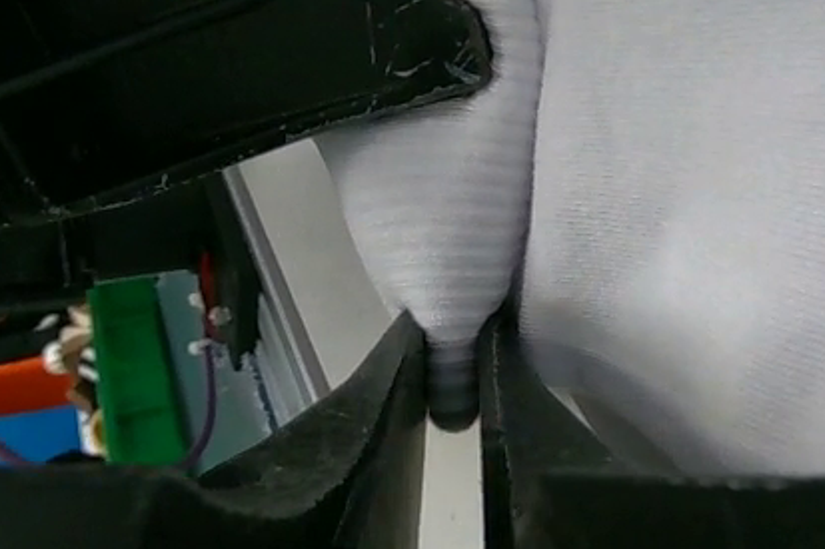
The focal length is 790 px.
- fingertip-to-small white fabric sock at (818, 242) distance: 7.4 centimetres
